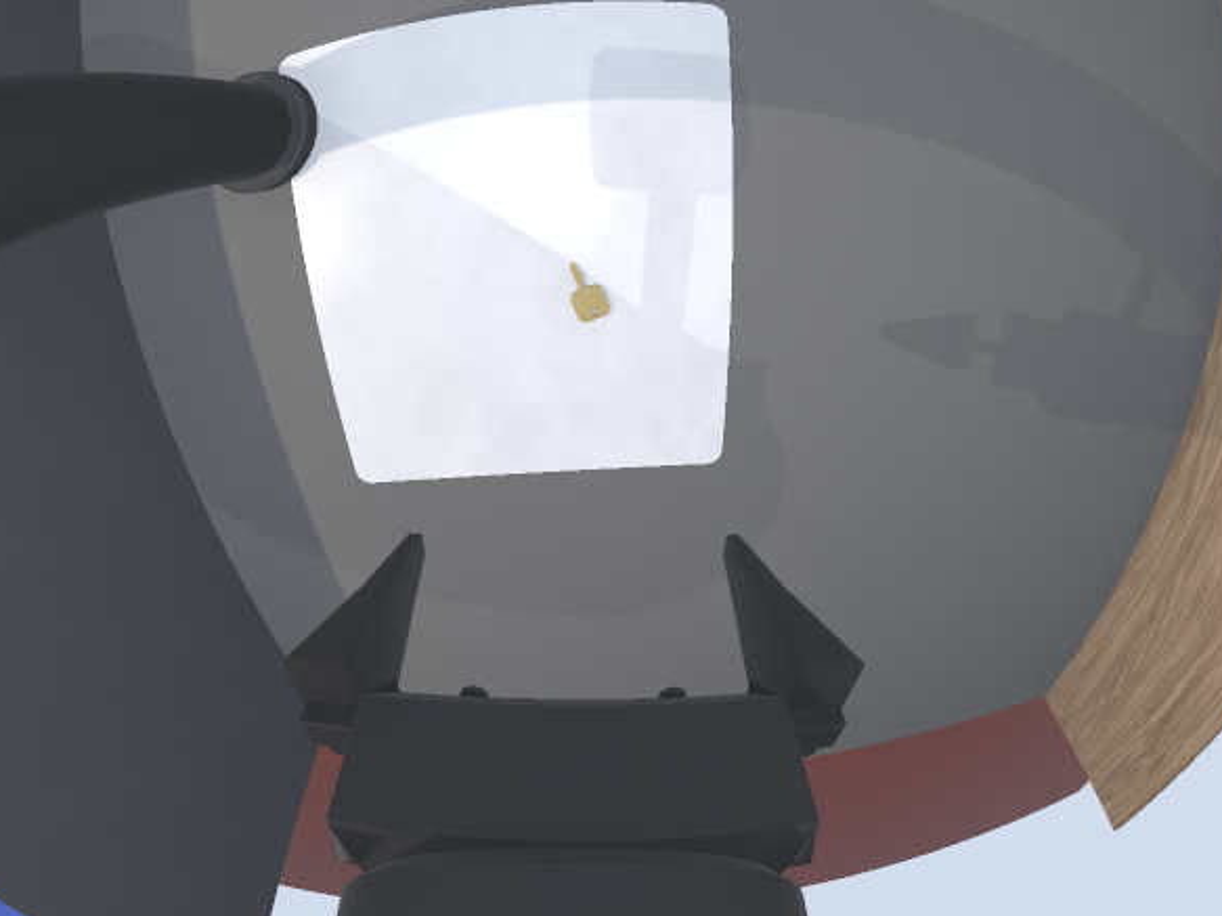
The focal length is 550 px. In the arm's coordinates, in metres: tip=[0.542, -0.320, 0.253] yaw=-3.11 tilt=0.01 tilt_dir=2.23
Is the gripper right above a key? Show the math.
Key: at (587, 298)
Going straight down, the gripper lands at: (573, 311)
Offset right in the image ≈ 0.009 m
Offset up in the image ≈ 0.010 m
Image right, in the arm's axes = (cos(yaw), sin(yaw)) = (cos(-3.11), sin(-3.11)) = (-1.000, -0.032)
Image up, in the arm's axes = (-sin(yaw), cos(yaw)) = (0.032, -1.000)
Move = offset right × image right + offset up × image up = 0.009 × (-1.000, -0.032) + 0.010 × (0.032, -1.000) = (-0.009, -0.010) m
New position = tip + move = (0.542, -0.320) + (-0.009, -0.010) = (0.533, -0.330) m
Distance to move = √((-0.009)² + (-0.010)²) = 0.013 m
Lined up (within 0.02 m)? 0.013 < 0.02, so yes
